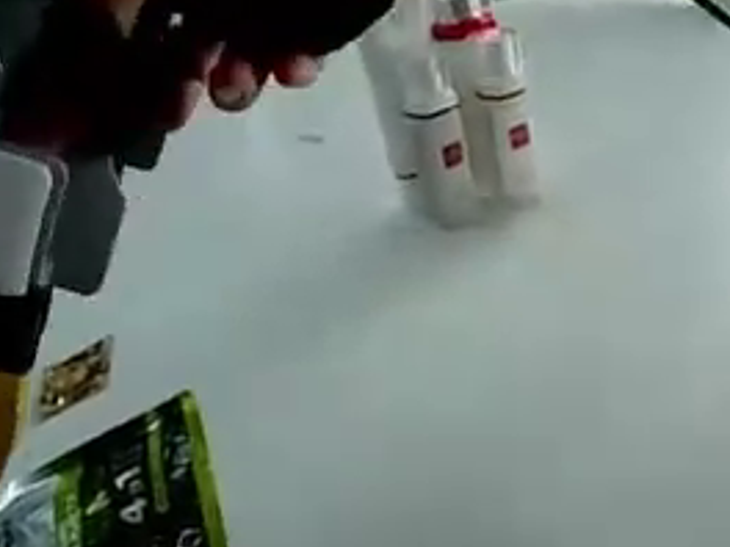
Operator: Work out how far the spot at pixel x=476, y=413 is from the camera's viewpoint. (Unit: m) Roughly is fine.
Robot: I'd estimate 0.24 m.
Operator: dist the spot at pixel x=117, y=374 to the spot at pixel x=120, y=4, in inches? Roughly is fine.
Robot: Close to 10 in.
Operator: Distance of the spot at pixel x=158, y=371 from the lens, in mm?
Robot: 327 mm from the camera.
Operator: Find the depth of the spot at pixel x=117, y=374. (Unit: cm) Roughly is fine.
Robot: Its depth is about 34 cm.
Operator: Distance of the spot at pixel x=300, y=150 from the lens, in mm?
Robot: 602 mm from the camera.
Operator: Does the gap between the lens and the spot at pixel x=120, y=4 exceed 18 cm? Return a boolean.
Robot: False
